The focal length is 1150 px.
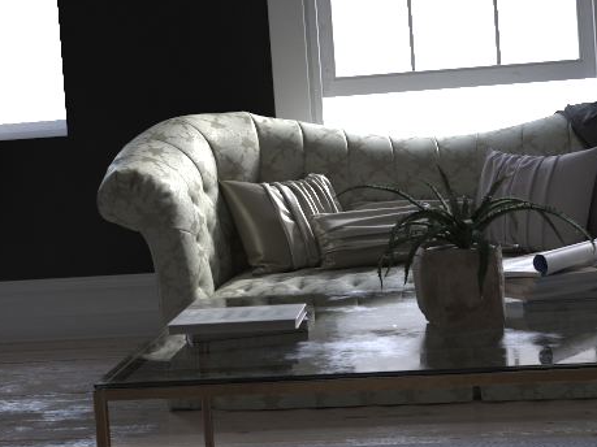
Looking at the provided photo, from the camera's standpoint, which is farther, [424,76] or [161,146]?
[424,76]

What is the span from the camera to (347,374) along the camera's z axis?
2.31 meters

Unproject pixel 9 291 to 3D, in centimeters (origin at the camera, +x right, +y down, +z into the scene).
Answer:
(-154, 36, 617)

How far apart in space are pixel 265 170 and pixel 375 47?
3.47ft

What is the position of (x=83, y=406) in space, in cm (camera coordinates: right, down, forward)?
(-85, 73, 462)

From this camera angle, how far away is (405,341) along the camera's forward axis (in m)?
2.59

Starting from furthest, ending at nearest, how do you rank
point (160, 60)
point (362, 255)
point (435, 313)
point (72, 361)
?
point (160, 60), point (72, 361), point (362, 255), point (435, 313)

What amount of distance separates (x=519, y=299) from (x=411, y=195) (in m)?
2.33

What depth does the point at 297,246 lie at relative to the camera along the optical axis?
482 centimetres

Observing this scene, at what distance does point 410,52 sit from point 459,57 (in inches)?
9.8

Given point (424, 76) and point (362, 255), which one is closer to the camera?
point (362, 255)

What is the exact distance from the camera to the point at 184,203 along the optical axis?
445 centimetres

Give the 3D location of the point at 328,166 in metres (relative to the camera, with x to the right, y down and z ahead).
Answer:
(0.14, -0.26, 5.23)

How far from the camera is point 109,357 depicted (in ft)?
18.3

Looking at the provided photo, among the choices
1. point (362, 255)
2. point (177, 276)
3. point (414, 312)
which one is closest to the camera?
point (414, 312)

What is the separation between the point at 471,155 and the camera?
5.23 meters

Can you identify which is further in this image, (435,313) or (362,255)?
(362,255)

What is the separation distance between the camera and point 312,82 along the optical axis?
582cm

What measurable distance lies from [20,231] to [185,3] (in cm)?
151

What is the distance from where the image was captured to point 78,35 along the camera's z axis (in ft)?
19.7

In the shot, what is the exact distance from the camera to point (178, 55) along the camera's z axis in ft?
19.6

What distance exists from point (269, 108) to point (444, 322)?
3.46m

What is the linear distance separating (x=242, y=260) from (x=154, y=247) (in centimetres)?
78
